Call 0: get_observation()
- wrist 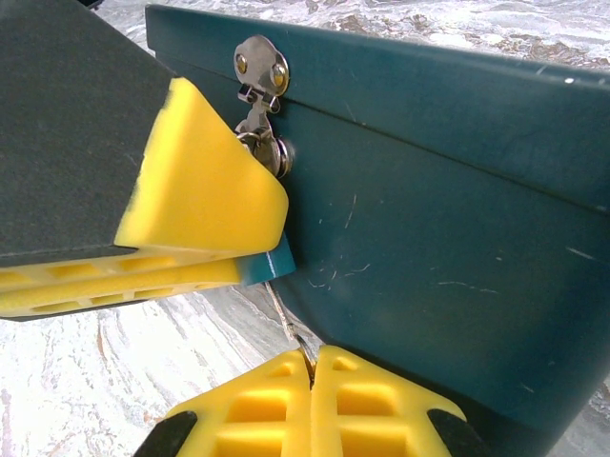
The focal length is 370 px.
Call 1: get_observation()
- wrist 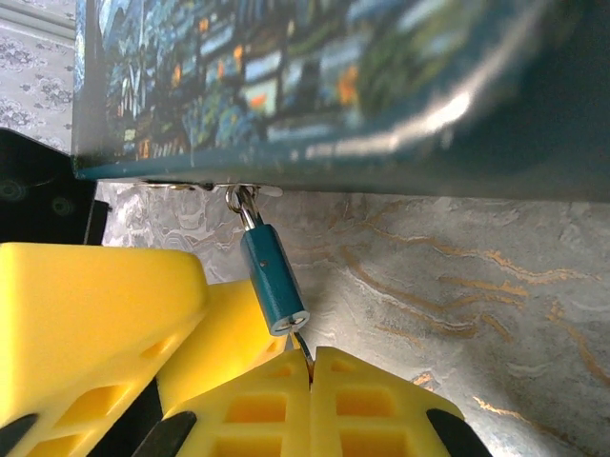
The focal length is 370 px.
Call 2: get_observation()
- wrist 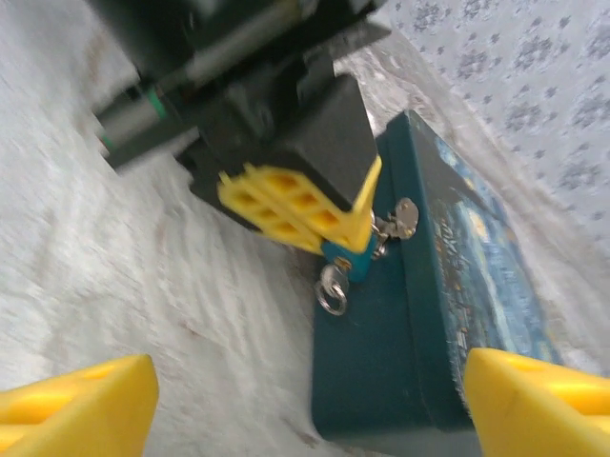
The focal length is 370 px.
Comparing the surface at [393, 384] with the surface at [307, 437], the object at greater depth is the surface at [307, 437].
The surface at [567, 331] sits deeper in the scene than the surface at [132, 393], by 27.4 cm.
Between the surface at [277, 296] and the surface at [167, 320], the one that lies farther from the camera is the surface at [277, 296].
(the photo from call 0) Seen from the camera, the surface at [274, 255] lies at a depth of 9.1 cm.
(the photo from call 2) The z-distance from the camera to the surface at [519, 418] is 7.1 cm.
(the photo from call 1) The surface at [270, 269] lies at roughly 9.2 cm from the camera.
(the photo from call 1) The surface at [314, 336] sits 14.4 cm from the camera.
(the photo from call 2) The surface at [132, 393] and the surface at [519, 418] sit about 8.1 cm from each other.
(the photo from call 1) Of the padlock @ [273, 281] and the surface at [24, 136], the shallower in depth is the padlock @ [273, 281].
